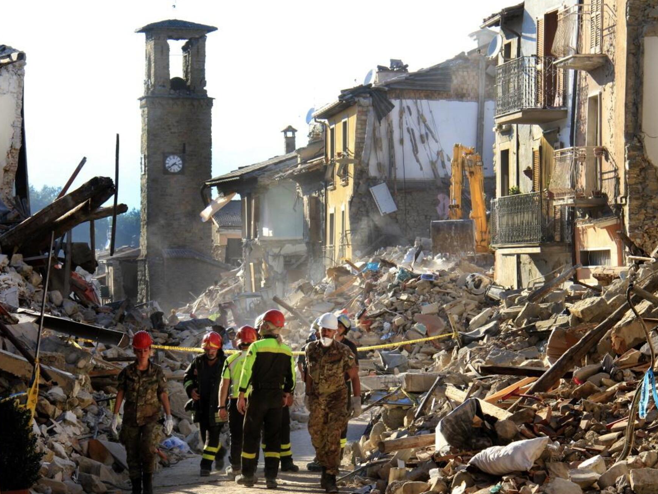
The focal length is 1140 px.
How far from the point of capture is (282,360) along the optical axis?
1186cm

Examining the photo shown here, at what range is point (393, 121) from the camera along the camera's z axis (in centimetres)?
4350

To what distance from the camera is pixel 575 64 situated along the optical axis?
25.5m

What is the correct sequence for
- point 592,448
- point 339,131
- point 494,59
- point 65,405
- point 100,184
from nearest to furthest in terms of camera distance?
point 592,448 → point 65,405 → point 100,184 → point 494,59 → point 339,131

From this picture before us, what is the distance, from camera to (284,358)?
1187 centimetres

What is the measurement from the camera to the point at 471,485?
950 cm

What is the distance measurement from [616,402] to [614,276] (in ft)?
32.8

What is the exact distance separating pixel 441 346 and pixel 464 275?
673cm

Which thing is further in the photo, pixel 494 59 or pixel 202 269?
pixel 202 269

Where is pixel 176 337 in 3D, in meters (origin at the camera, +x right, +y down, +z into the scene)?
(-3.27, 1.94, 24.35)

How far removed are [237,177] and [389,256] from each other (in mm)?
17866

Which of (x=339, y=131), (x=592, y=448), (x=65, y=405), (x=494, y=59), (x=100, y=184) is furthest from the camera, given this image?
(x=339, y=131)

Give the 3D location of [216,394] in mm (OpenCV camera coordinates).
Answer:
(-1317, 1722, 13322)

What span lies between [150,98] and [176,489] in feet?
185

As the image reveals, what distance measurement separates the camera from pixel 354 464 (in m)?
13.3

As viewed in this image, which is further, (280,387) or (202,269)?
(202,269)

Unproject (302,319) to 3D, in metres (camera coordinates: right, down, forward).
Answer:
(-0.74, 2.06, 32.31)

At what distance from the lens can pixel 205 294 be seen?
59.6 metres

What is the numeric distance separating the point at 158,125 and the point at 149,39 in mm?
5005

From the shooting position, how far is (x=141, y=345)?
11.6m

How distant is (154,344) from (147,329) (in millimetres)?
1745

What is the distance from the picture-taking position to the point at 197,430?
1660 centimetres
